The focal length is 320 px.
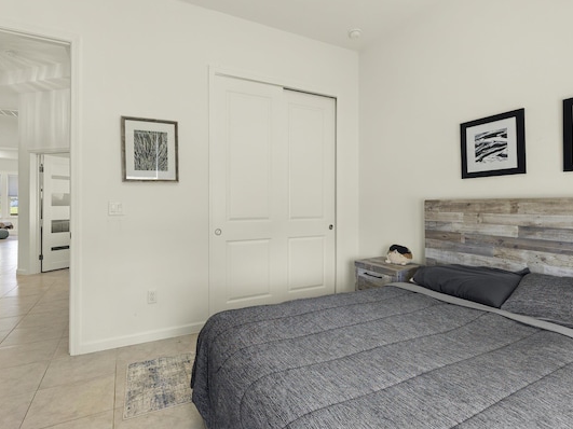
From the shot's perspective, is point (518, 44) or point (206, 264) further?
point (206, 264)

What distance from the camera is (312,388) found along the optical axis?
3.25 ft

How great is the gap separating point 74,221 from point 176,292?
96cm

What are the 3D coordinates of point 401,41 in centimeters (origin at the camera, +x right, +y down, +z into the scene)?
(110, -165, 303)

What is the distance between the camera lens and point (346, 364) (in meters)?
1.15

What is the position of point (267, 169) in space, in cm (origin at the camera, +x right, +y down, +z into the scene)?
(-19, -44, 315)

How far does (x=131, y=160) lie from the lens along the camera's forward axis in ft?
8.36

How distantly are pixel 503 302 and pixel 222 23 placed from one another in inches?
120

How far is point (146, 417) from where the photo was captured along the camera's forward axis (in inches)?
68.3

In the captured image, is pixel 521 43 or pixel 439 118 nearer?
pixel 521 43

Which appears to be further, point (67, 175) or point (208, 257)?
point (67, 175)

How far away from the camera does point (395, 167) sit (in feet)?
10.3

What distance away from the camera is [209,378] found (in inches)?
55.5

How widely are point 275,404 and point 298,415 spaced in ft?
0.29

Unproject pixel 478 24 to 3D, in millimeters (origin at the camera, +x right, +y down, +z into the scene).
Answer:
(1438, -1429, 2383)

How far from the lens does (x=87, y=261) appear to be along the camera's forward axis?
2.44 meters

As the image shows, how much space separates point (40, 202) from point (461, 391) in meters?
6.25

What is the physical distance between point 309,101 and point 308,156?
586 millimetres

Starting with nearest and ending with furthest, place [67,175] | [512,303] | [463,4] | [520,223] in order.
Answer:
[512,303]
[520,223]
[463,4]
[67,175]

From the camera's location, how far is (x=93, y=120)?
7.95 feet

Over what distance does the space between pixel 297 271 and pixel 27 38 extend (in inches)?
114

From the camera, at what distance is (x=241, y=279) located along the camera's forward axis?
304cm

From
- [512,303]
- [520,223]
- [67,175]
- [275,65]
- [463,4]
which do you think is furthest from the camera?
[67,175]
